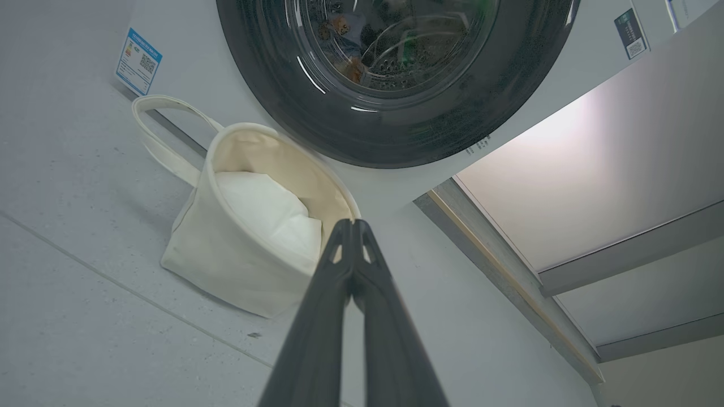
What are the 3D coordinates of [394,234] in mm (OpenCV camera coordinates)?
(131, 148, 1105)

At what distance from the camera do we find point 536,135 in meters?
1.497

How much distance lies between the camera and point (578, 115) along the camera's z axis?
54.86 inches

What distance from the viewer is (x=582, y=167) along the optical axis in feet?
5.022

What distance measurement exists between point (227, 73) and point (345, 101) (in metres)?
0.222

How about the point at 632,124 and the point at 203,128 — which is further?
the point at 632,124

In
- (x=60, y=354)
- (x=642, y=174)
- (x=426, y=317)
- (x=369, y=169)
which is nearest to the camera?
(x=60, y=354)

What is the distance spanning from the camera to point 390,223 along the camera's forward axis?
3.698 ft

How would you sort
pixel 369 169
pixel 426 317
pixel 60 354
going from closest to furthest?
pixel 60 354 < pixel 369 169 < pixel 426 317

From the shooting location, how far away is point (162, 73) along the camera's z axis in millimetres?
521

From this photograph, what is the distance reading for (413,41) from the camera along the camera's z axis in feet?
1.560

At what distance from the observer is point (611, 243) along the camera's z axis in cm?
177.1

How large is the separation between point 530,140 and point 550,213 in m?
0.548

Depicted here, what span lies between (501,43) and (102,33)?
33.64 inches

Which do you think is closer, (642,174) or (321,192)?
(321,192)

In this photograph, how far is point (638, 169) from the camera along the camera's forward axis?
1442 millimetres

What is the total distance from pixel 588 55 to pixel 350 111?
36.8 cm

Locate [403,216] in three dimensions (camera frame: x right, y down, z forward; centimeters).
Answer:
(18.8, 8.9, 125.0)

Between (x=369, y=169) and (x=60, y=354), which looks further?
(x=369, y=169)

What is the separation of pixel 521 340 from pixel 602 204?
0.938 meters

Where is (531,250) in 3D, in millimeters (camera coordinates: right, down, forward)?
(1204, 376, 1953)

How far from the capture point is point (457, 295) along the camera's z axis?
4.090 ft

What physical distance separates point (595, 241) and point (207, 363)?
88.23 inches
